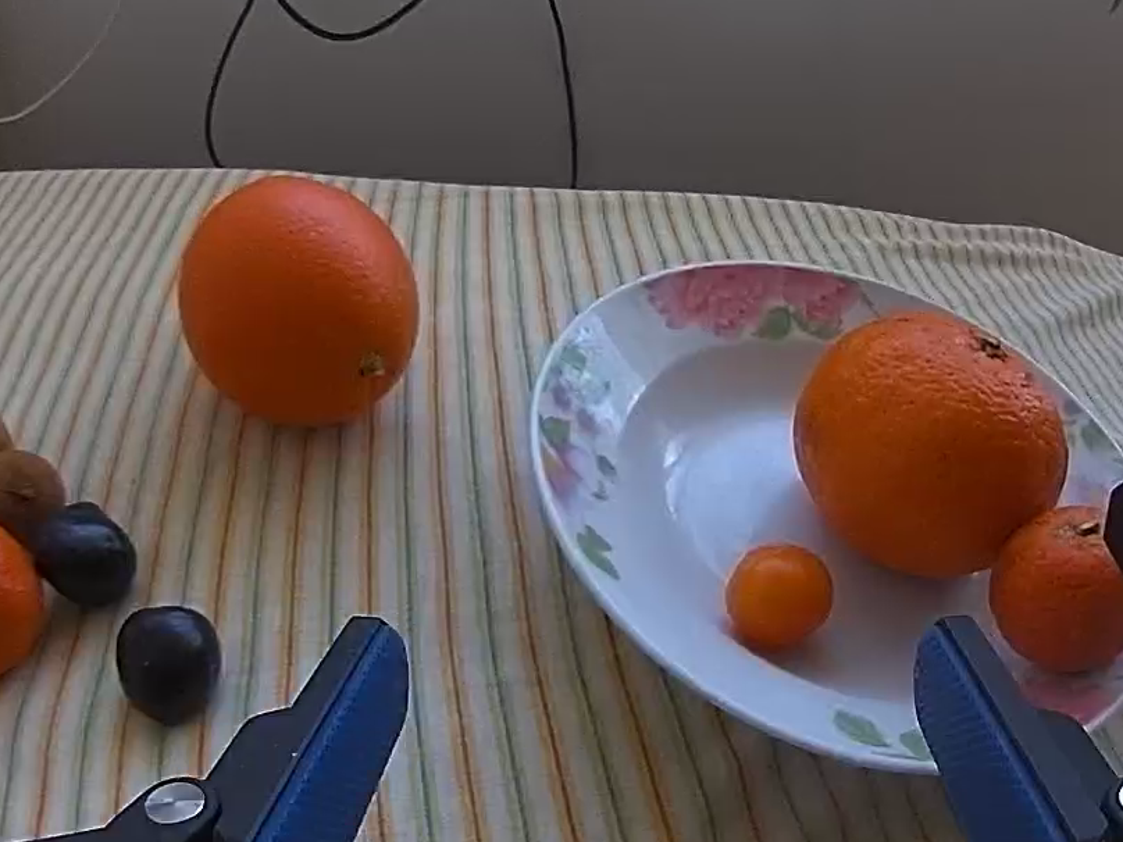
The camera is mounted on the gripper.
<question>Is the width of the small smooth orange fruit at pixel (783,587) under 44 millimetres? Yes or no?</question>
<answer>Yes</answer>
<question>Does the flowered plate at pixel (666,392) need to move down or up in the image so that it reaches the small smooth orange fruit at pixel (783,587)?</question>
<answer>Down</answer>
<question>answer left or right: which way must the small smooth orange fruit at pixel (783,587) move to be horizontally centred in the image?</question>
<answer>Left</answer>
